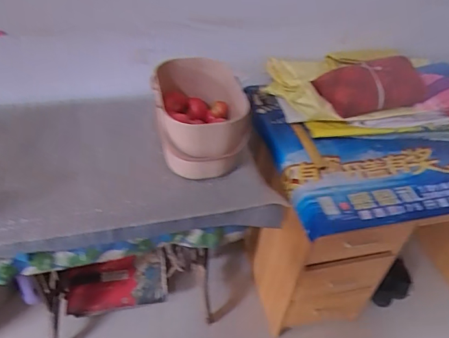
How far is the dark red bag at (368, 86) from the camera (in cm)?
113.5
